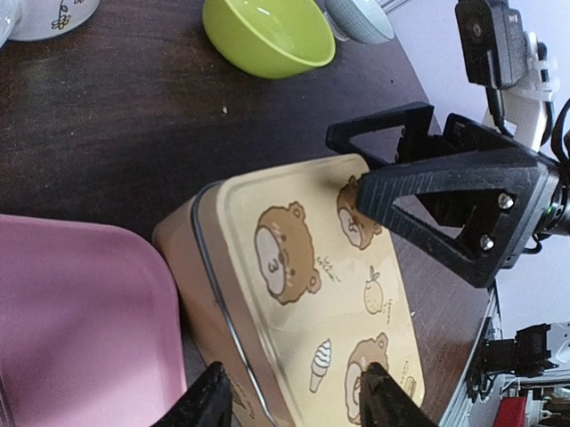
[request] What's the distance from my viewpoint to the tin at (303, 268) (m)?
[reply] 0.121 m
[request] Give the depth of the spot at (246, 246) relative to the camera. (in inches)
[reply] 4.1 in
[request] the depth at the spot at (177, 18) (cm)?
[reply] 17.9 cm
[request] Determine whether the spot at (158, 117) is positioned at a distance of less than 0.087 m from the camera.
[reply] No
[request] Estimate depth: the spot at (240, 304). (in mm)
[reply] 102 mm
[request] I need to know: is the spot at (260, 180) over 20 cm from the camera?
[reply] No
